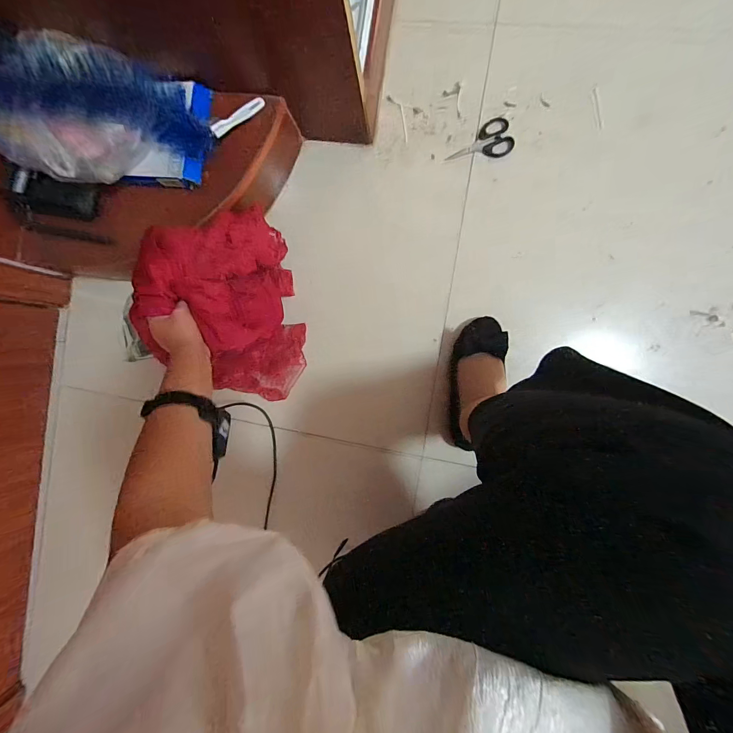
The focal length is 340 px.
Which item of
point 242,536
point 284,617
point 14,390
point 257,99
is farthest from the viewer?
point 14,390

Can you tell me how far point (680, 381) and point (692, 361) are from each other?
0.040m

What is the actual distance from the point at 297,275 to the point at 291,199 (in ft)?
0.506

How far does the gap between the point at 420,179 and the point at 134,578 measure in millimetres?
692

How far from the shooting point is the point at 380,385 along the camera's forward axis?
67.0cm

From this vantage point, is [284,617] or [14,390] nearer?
[284,617]

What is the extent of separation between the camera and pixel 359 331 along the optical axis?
662mm

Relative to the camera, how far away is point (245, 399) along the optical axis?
2.108ft

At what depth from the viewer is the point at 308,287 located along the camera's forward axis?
655 millimetres

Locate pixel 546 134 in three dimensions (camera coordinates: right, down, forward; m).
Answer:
(0.319, -0.409, 0.595)

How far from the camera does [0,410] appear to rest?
698 millimetres

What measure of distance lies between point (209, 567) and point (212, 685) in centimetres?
7.6

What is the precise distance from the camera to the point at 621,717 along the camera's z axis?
0.198m

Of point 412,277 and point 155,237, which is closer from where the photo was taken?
point 155,237

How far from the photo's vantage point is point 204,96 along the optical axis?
0.546m

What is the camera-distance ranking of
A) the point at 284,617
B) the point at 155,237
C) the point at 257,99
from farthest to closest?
the point at 257,99
the point at 155,237
the point at 284,617

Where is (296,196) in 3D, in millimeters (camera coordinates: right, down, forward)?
(-139, -336, 667)

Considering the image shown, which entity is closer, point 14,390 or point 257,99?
point 257,99

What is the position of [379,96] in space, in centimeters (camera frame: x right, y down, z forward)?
(2.4, -50.9, 63.5)

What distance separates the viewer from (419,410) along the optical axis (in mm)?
652

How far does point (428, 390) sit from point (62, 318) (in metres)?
0.812

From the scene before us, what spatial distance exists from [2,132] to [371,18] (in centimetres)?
58.0

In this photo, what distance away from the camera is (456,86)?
2.039 feet
